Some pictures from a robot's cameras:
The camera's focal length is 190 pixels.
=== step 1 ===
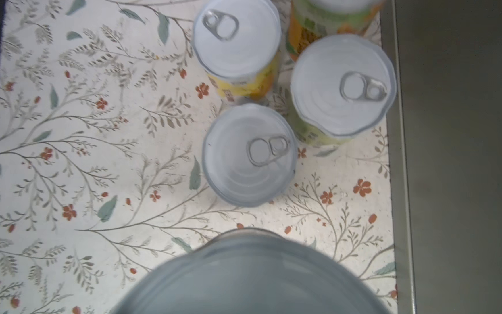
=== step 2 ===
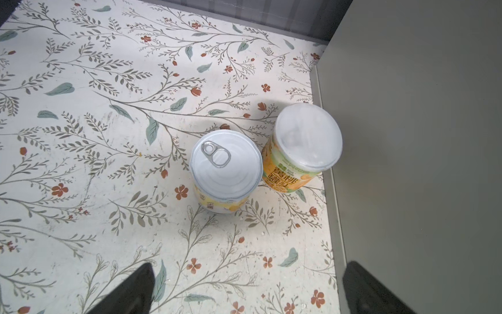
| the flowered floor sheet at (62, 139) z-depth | 9.2 inches. |
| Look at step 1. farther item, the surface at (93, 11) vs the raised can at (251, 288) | The surface at (93, 11). |
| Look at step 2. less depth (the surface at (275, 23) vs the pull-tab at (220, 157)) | The pull-tab at (220, 157). |
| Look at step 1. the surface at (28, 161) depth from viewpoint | 9.4 inches. |
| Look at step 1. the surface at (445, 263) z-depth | 5.6 inches. |
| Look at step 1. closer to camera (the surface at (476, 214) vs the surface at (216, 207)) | The surface at (476, 214). |
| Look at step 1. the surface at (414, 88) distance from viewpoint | 6.8 inches. |
